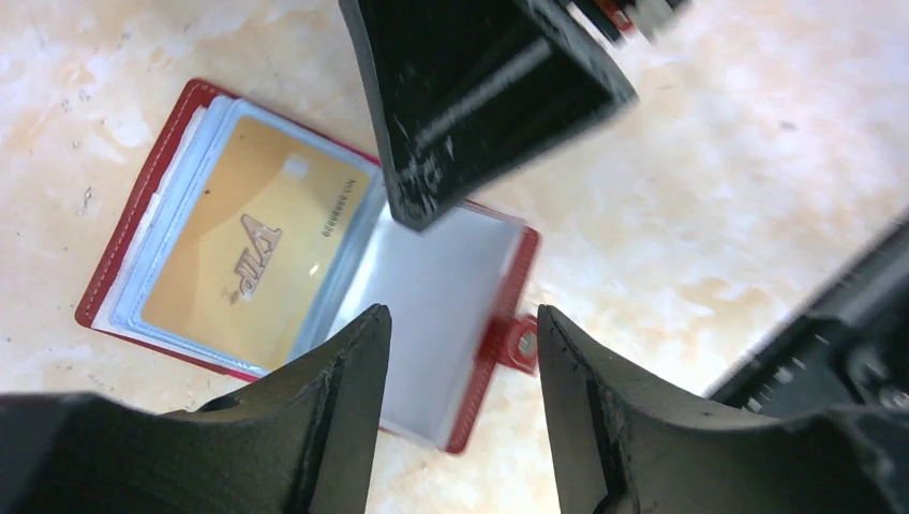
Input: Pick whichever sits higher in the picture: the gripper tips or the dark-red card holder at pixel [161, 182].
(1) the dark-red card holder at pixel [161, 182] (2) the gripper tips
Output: (1)
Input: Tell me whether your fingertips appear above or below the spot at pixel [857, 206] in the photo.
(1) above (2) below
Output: (2)
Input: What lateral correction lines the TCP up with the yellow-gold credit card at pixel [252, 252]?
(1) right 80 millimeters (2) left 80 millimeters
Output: (2)
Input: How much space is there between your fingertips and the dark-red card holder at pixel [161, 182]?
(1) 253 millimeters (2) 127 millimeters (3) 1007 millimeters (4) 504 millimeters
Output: (2)
